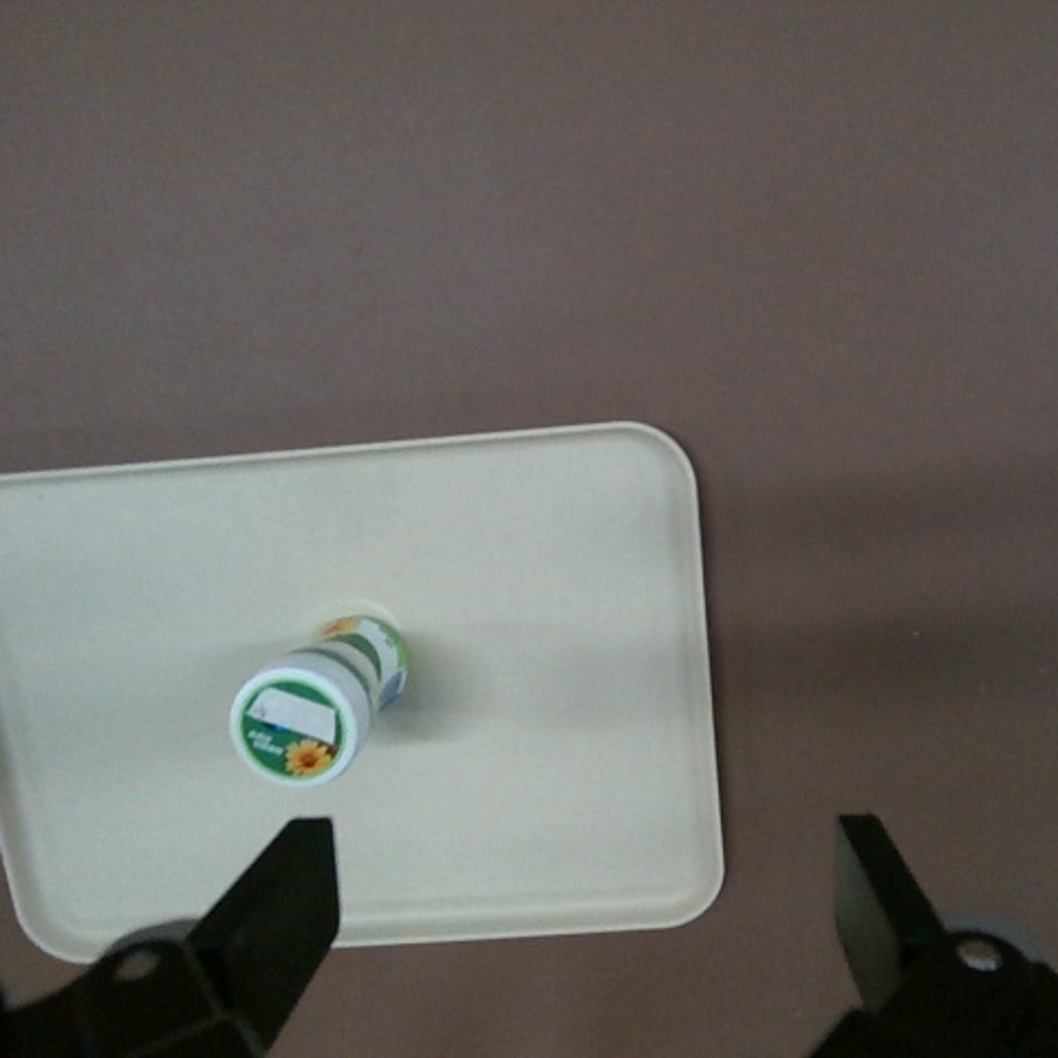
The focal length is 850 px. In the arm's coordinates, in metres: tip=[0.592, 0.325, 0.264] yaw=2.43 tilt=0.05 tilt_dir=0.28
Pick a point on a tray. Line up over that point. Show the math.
Tray: at (547, 554)
Where the gripper would land: (640, 545)
Error right in the picture ≈ -0.046 m
Error up in the picture ≈ -0.004 m
Picture right, in the arm's axes = (cos(yaw), sin(yaw)) = (cos(2.43), sin(2.43)) = (-0.757, 0.653)
Picture up, in the arm's axes = (-sin(yaw), cos(yaw)) = (-0.653, -0.757)
Move = error right × picture right + error up × picture up = -0.046 × (-0.757, 0.653) + (-0.004) × (-0.653, -0.757) = (0.037, -0.027) m
Goal = tip + move = (0.592, 0.325) + (0.037, -0.027) = (0.629, 0.298) m
Distance to move = √(0.037² + (-0.027)²) = 0.046 m
Lined up to begin with (within 0.02 m)? 0.046 ≥ 0.02, so no
